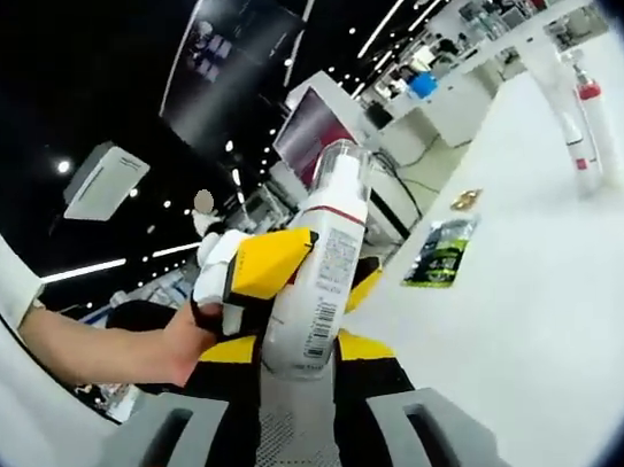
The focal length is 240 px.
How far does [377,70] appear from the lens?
4432 millimetres

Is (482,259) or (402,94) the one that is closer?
(482,259)

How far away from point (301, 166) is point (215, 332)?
2.306ft

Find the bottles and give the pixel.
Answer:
[584,127]

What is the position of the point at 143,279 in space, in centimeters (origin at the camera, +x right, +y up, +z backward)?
(-419.9, -117.2, -493.5)

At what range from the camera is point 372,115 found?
11.188ft

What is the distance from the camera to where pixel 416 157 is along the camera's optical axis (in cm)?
345.8

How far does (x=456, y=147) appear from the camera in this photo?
8.451 ft

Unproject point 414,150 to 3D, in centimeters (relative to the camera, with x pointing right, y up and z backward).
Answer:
(162.1, 128.8, -342.7)

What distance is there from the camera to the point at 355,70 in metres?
4.458

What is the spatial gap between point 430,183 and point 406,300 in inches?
101.44

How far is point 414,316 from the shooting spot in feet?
1.037

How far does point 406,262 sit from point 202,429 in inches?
17.78

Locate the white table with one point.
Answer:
(524, 305)

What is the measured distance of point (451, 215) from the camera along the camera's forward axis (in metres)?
0.431

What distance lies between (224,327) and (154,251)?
19.353ft

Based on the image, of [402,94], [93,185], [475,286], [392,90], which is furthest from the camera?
[392,90]

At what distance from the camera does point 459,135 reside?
94.13 inches

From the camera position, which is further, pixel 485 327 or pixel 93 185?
pixel 93 185
